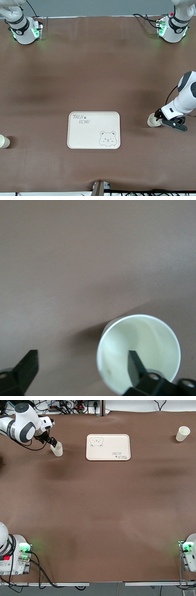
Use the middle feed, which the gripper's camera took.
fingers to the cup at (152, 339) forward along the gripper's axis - 27 millimetres
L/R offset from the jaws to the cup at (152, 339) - Right: 83 millimetres
